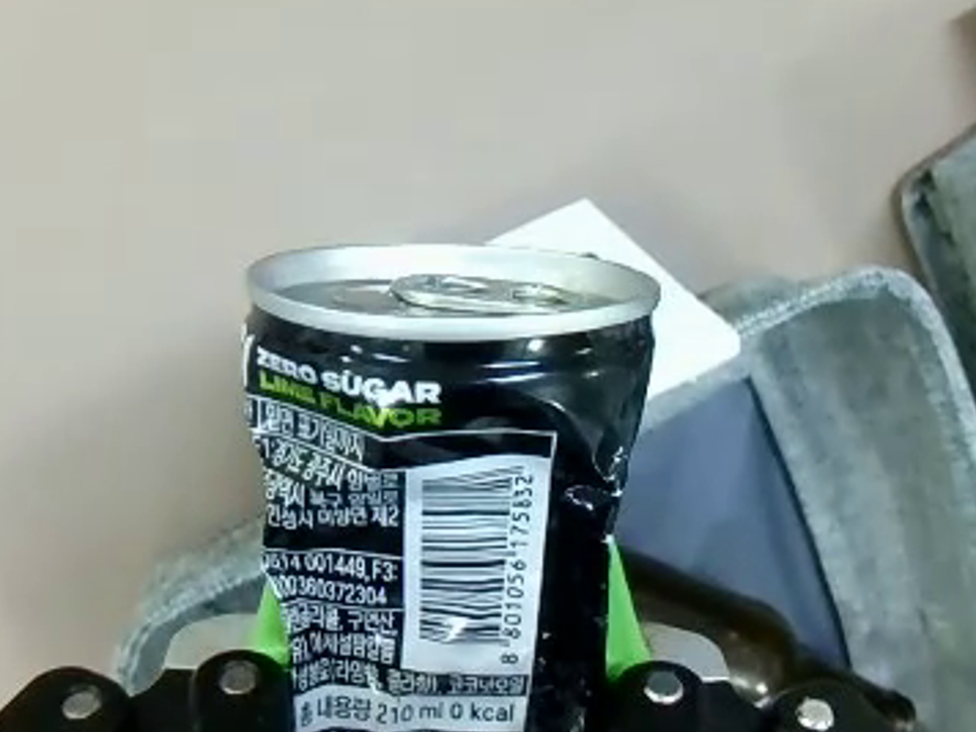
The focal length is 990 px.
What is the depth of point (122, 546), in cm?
32.2
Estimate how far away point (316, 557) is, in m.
0.12
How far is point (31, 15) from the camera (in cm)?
31.4
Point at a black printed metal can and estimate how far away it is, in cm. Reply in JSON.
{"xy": [442, 396], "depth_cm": 10.9}
